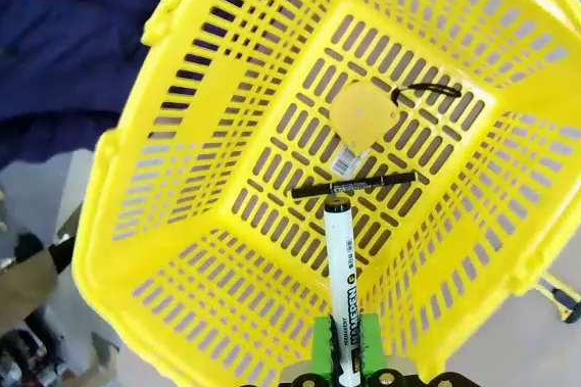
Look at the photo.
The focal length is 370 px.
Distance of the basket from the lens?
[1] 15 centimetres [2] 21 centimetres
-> 2
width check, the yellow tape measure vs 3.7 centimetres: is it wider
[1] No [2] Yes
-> 2
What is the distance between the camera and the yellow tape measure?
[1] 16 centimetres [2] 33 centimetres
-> 2
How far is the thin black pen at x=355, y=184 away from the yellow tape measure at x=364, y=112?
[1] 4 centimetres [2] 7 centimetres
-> 2
